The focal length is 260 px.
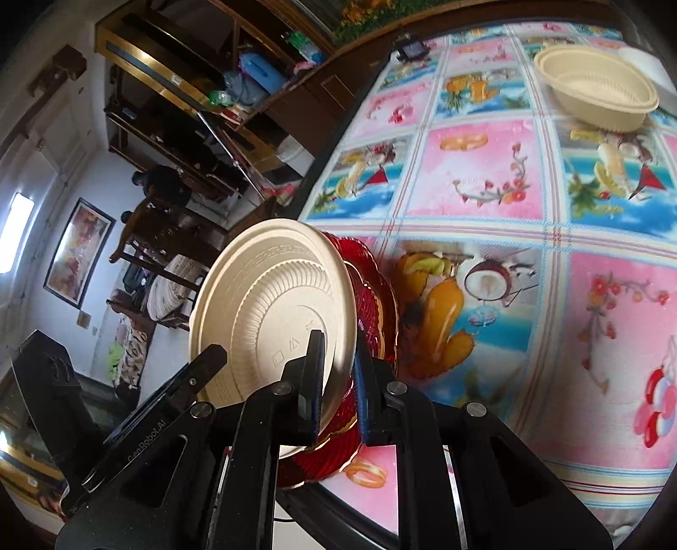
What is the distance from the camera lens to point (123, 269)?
132.81 inches

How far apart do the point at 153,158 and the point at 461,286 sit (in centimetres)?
478.0

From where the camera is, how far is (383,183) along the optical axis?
0.263m

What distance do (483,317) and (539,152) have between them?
15.6cm

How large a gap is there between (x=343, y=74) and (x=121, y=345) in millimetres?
4795

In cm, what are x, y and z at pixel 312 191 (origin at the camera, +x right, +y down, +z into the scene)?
(-3.3, -11.9, 35.1)

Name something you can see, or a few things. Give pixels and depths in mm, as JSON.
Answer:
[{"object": "glossy tablecloth", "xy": [478, 169], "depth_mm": 190}]

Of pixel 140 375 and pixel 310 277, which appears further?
pixel 140 375

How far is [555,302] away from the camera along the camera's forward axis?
11.5cm

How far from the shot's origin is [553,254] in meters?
0.125

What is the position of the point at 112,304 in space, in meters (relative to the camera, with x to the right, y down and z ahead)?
(-2.892, 0.358, 2.449)

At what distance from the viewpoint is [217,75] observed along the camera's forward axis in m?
1.455

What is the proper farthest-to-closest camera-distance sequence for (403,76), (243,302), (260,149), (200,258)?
(260,149), (200,258), (403,76), (243,302)

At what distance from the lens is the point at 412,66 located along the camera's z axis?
362mm

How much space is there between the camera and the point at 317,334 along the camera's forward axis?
11.2cm

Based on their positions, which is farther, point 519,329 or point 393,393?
point 519,329

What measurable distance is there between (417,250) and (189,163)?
3800mm

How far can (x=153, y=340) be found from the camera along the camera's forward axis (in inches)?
123.66
